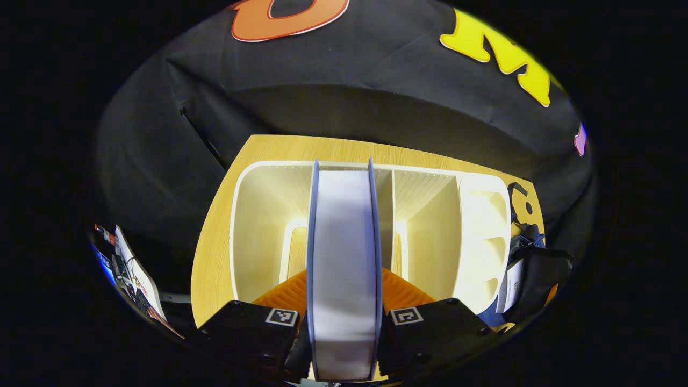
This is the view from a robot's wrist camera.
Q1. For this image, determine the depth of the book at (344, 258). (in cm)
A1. 10.3cm, roughly.

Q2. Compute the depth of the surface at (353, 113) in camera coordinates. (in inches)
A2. I'd say 13.2in.

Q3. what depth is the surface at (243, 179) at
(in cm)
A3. Approximately 15.8cm.

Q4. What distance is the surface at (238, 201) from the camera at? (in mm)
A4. Roughly 155mm.

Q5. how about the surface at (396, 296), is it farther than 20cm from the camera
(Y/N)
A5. N

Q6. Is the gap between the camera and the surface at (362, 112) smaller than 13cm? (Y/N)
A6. N

